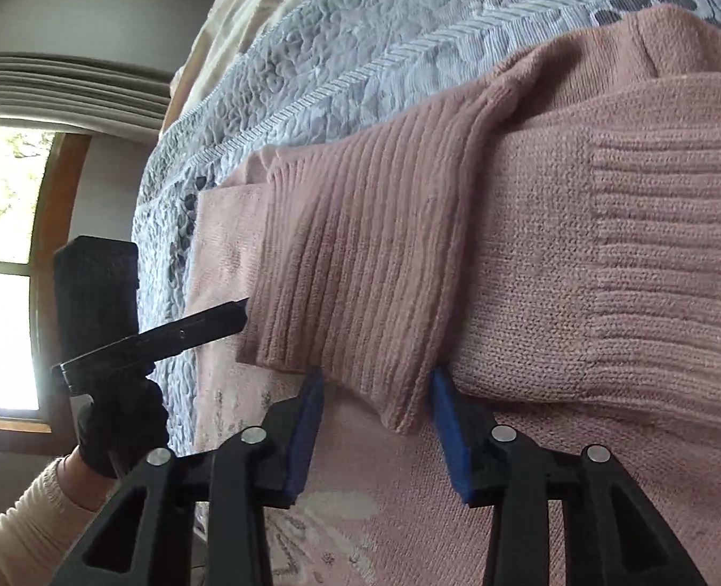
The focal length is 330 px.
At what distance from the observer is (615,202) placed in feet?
0.260

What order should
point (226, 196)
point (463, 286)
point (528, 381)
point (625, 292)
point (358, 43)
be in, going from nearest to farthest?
point (625, 292) < point (528, 381) < point (463, 286) < point (358, 43) < point (226, 196)

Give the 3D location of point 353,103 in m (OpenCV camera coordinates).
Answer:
(-0.007, -0.147, 0.224)

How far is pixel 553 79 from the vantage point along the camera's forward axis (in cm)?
10.3

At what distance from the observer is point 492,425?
0.275 feet

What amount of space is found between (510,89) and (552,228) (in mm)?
66

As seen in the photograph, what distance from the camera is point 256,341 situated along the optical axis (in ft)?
0.676

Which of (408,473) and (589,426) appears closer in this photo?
(589,426)

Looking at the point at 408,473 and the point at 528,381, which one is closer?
the point at 528,381

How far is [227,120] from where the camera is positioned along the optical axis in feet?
1.174

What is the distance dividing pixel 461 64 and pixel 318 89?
15.0 centimetres

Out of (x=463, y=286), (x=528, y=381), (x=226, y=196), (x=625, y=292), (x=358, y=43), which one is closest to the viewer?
(x=625, y=292)

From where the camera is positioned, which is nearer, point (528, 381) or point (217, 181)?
point (528, 381)

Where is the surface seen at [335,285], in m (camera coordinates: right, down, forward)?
(-0.013, -0.004, 0.166)

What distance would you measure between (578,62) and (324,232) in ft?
0.509

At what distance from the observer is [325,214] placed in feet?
0.566

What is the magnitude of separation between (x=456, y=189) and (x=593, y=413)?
0.320ft

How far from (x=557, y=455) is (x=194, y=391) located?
1.275ft

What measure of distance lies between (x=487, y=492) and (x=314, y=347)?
0.126 metres

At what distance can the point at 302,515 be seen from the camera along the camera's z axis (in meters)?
0.192

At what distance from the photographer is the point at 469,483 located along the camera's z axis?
66mm

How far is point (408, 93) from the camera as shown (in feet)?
0.605

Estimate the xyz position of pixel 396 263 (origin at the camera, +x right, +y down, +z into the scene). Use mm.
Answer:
(15, -13, 140)
